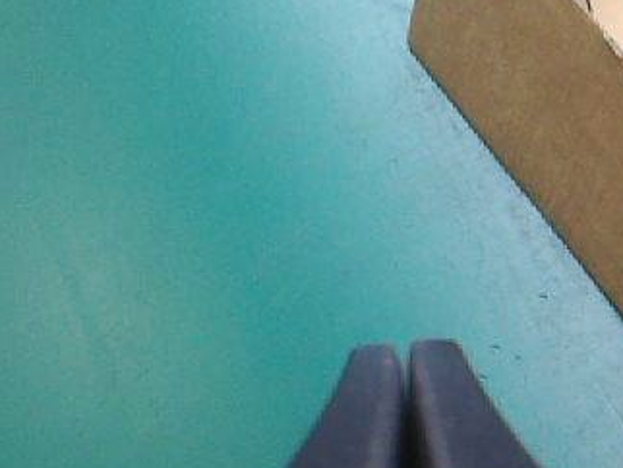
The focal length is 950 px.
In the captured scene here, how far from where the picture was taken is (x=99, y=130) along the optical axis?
1.672 ft

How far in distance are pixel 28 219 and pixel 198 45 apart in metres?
0.124

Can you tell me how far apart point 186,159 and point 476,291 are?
0.540 ft

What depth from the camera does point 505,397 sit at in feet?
1.303

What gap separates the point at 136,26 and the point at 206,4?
0.134ft

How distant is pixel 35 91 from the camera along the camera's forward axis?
0.532 metres

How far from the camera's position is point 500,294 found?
1.352ft

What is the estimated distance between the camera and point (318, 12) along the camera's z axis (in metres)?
0.491

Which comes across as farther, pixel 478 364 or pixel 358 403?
pixel 478 364

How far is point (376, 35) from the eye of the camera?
47.5 cm

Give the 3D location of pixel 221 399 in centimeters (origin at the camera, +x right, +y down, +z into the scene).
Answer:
(-3.9, 7.3, 43.8)

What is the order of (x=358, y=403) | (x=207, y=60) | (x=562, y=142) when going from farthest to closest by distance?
(x=207, y=60)
(x=562, y=142)
(x=358, y=403)

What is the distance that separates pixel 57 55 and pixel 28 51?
0.064 ft

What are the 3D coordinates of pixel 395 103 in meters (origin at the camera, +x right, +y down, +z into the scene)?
(0.041, -0.063, 0.459)

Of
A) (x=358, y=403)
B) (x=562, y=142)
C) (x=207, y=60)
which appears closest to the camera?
(x=358, y=403)

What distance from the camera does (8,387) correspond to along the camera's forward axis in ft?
1.559

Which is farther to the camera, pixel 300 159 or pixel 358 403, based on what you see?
pixel 300 159

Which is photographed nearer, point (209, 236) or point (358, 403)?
point (358, 403)

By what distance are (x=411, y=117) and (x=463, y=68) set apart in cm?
4.0

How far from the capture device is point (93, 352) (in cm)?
46.7

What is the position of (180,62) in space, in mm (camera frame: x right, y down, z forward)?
(-69, -91, 508)

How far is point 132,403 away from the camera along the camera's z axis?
17.79 inches

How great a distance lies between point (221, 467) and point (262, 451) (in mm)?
19
